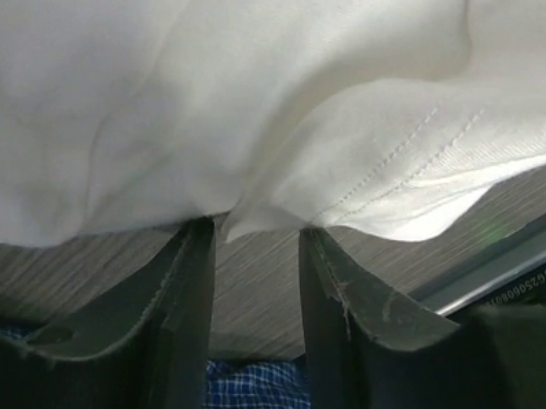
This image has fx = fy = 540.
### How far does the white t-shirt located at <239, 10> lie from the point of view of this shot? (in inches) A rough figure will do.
4

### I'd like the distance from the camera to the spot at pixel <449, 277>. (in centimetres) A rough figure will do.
24

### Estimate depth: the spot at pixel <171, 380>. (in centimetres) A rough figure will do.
8

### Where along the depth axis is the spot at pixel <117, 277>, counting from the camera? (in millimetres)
161

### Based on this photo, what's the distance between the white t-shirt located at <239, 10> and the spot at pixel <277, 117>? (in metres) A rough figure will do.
0.03

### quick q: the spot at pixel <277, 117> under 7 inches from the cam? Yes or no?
yes

